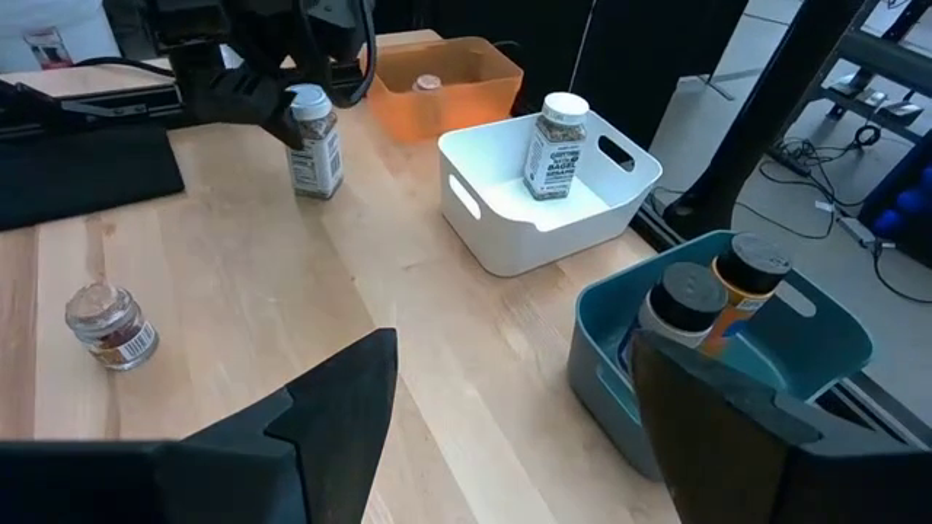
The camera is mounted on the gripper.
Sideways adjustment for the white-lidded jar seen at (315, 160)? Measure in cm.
Left 16.0 cm
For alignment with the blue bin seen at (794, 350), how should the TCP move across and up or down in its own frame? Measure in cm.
Right 26.1 cm, then down 15.0 cm
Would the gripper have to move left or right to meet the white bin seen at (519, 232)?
Right
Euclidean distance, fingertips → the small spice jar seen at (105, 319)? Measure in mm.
321 mm
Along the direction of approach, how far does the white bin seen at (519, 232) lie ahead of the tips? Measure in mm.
287 mm
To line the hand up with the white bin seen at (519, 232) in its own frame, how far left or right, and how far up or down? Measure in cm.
Right 3.0 cm, then down 5.9 cm
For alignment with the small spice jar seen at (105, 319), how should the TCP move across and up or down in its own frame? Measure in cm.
Left 25.2 cm, then down 8.7 cm
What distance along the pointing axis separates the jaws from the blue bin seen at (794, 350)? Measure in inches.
9.8 in
